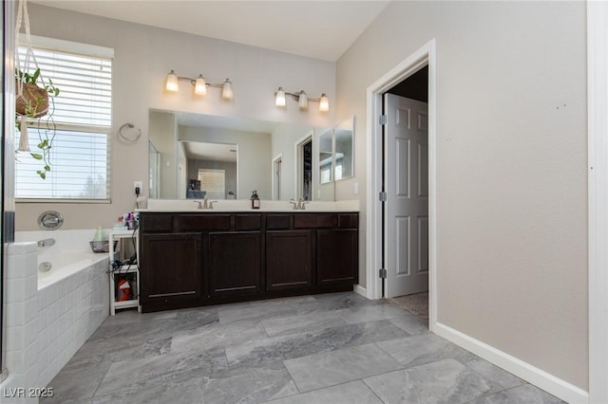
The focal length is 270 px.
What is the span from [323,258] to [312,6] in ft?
7.83

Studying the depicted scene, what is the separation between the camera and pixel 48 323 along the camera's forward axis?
137cm

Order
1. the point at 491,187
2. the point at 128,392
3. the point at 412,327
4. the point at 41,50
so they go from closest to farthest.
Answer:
the point at 128,392, the point at 491,187, the point at 412,327, the point at 41,50

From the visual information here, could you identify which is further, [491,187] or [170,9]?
[170,9]

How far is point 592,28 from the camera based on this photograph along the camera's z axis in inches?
46.0

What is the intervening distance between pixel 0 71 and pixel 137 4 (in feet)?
6.33

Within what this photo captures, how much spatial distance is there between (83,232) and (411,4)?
3467 millimetres

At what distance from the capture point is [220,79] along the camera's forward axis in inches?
119

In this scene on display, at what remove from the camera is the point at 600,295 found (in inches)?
44.6

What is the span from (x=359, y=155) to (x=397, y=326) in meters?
1.70

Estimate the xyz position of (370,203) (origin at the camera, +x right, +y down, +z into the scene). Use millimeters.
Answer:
(655, 14, 2719)

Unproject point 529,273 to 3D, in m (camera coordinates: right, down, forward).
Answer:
(1.14, 0.36, 1.39)

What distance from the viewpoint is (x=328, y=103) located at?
3.42m

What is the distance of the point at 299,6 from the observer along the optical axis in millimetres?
2490

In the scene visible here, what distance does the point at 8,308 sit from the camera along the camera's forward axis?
109 cm

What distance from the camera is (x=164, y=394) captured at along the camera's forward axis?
1258 mm

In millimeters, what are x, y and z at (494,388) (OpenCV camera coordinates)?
(913, 895, 1313)

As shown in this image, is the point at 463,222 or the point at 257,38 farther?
the point at 257,38

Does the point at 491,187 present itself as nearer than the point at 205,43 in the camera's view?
Yes

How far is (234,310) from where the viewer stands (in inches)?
92.7

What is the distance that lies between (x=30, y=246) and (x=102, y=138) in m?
1.82

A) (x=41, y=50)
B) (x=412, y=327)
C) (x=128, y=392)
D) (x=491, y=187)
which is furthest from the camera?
(x=41, y=50)

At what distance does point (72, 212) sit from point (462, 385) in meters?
3.23
